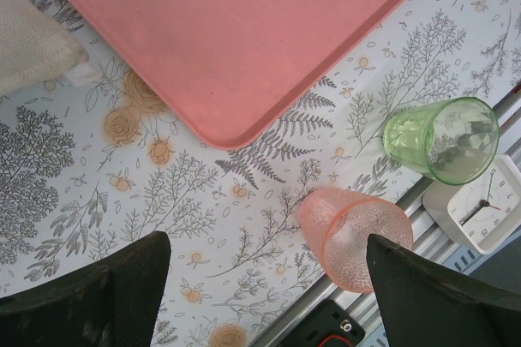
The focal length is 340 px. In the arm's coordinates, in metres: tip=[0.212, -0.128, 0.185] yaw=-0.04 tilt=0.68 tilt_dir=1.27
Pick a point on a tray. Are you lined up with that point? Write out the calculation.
Tray: at (233, 51)
Spot straight below the gripper: (230, 178)
Offset right in the picture ≈ 0.005 m
Offset up in the picture ≈ 0.112 m
Picture right, in the arm's axes = (cos(yaw), sin(yaw)) = (cos(-0.04), sin(-0.04)) = (0.999, -0.040)
Picture up, in the arm's axes = (-sin(yaw), cos(yaw)) = (0.040, 0.999)
Move = offset right × picture right + offset up × picture up = 0.005 × (0.999, -0.040) + 0.112 × (0.040, 0.999) = (0.009, 0.112) m
New position = tip + move = (0.212, -0.128) + (0.009, 0.112) = (0.221, -0.016) m
Distance to move = √(0.009² + 0.112²) = 0.112 m
Lined up (within 0.02 m)? 0.112 ≥ 0.02, so no
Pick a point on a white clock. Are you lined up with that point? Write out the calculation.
White clock: at (482, 200)
Spot straight below the gripper: (230, 178)
Offset right in the picture ≈ 0.264 m
Offset up in the picture ≈ -0.029 m
Picture right, in the arm's axes = (cos(yaw), sin(yaw)) = (cos(-0.04), sin(-0.04)) = (0.999, -0.040)
Picture up, in the arm's axes = (-sin(yaw), cos(yaw)) = (0.040, 0.999)
Move = offset right × picture right + offset up × picture up = 0.264 × (0.999, -0.040) + (-0.029) × (0.040, 0.999) = (0.263, -0.040) m
New position = tip + move = (0.212, -0.128) + (0.263, -0.040) = (0.475, -0.168) m
Distance to move = √(0.263² + (-0.040)²) = 0.266 m
Lined up (within 0.02 m)? 0.266 ≥ 0.02, so no
